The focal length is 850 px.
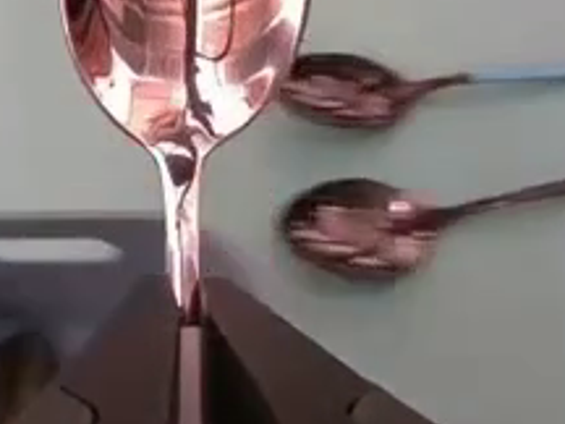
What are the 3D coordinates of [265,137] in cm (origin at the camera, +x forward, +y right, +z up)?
(33.3, -0.8, 2.9)

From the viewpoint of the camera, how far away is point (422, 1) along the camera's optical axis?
0.354 meters

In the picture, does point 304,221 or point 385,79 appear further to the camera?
point 385,79

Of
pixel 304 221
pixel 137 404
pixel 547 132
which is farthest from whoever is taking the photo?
pixel 547 132

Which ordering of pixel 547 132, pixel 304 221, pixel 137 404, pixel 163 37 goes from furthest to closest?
pixel 547 132 > pixel 304 221 > pixel 163 37 > pixel 137 404

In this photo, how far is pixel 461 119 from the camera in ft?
1.087

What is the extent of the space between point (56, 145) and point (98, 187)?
28mm

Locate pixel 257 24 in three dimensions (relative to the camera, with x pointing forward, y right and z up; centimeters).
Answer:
(11.2, -0.3, 2.5)

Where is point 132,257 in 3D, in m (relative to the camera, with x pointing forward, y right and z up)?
(0.258, -0.046, -0.014)

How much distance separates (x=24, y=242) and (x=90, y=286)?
0.101 ft

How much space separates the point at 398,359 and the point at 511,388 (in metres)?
0.035

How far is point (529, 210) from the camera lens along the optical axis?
0.315m

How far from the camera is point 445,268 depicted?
1.011 ft

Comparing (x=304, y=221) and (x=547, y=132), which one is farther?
(x=547, y=132)

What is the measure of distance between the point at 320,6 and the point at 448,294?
0.130 m

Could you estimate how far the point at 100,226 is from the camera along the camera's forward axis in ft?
0.809

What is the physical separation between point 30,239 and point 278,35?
0.527 ft

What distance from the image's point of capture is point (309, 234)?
294 millimetres

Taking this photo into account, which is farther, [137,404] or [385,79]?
[385,79]

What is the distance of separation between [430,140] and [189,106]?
0.742 ft

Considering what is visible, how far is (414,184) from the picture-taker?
0.322 m

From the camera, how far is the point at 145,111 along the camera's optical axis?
0.369 ft

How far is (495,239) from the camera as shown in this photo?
0.312m
